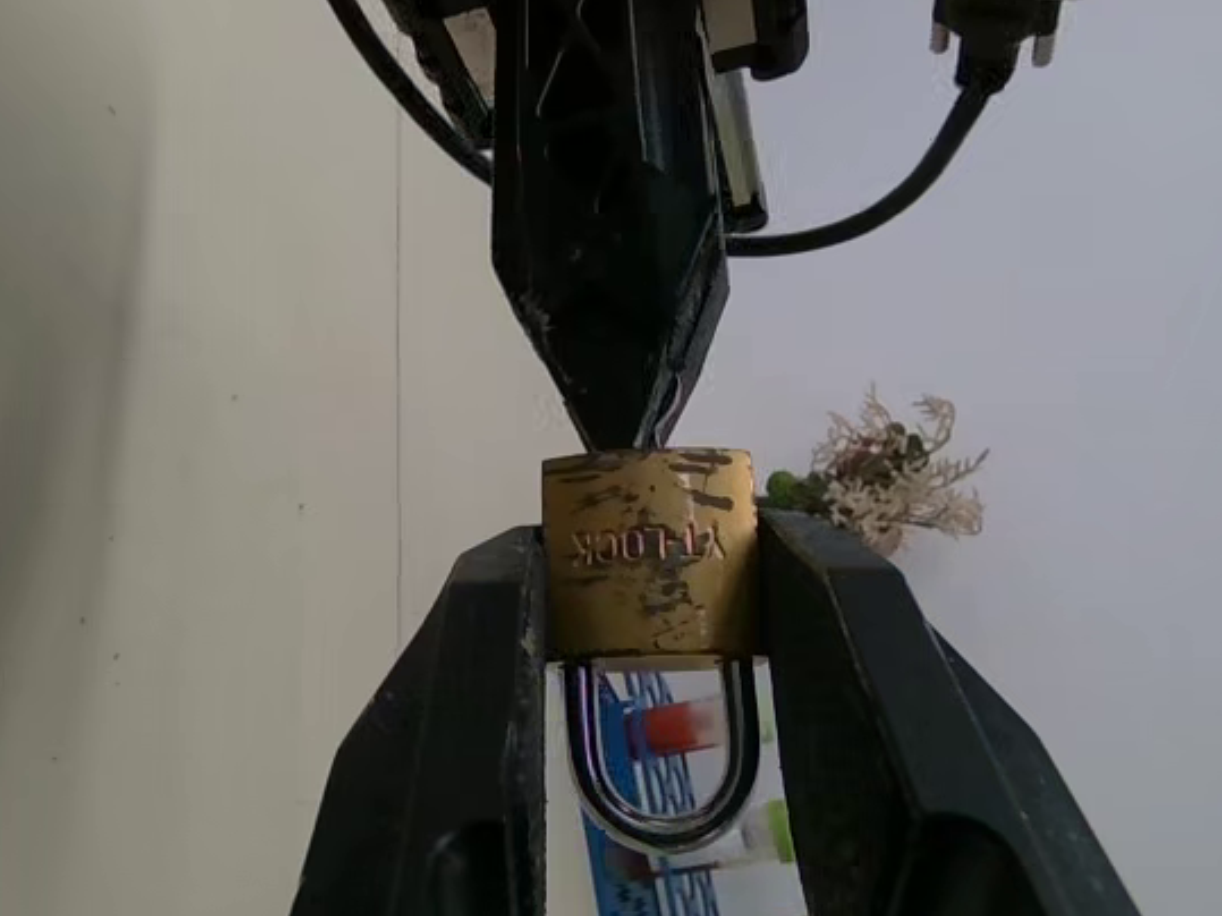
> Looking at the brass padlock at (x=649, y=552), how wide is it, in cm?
2.2 centimeters
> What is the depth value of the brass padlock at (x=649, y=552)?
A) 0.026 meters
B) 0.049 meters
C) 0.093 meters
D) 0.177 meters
C)
